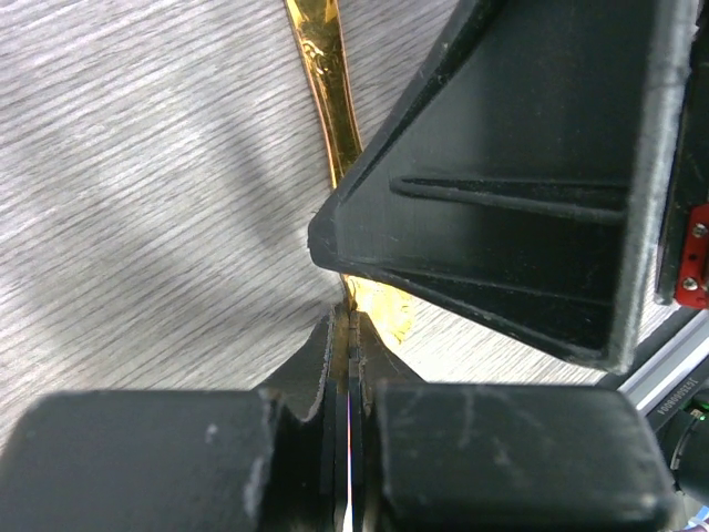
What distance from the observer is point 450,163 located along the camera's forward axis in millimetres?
88

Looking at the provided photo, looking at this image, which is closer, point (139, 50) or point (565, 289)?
point (565, 289)

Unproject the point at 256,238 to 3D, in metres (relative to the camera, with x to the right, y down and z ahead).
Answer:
(-0.031, -0.009, 0.137)

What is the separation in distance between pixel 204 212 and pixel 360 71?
66mm

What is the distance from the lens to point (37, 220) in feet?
0.364

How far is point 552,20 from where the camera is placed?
0.067 metres

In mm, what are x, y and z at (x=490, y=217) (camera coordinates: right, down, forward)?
(26, -10, 85)

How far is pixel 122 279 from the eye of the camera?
12.3 cm

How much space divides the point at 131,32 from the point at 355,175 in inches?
2.74

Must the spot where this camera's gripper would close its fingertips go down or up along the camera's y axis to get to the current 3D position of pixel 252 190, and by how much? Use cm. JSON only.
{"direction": "up", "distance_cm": 4.2}

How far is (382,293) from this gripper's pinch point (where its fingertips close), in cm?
1.7

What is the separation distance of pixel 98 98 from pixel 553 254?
0.114 metres

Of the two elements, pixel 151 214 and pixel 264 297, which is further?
pixel 264 297

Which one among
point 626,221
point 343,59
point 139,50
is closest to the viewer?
point 626,221

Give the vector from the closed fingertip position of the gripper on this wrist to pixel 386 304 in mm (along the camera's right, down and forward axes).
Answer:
(14, -5, 7)

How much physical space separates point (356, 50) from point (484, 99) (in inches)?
2.86

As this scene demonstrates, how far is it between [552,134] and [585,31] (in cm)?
1.5

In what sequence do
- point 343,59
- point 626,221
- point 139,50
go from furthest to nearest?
point 343,59, point 139,50, point 626,221

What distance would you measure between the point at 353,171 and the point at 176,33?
0.206 ft

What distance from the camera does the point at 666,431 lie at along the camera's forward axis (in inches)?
10.25

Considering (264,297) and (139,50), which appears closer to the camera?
(139,50)

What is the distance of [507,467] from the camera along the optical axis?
0.031 m

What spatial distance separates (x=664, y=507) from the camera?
2.9 centimetres

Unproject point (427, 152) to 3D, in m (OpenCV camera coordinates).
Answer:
(0.015, -0.024, 0.090)

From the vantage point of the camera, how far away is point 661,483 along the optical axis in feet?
0.099

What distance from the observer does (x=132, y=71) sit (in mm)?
112

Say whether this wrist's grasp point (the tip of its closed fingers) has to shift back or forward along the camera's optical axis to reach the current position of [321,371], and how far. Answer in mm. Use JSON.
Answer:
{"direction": "back", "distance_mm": 59}
